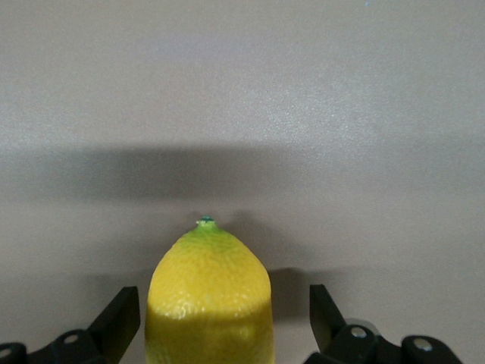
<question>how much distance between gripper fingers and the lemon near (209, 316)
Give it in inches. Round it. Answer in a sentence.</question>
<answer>The distance separating the lemon near (209, 316) from the fingertips is 2 inches.</answer>
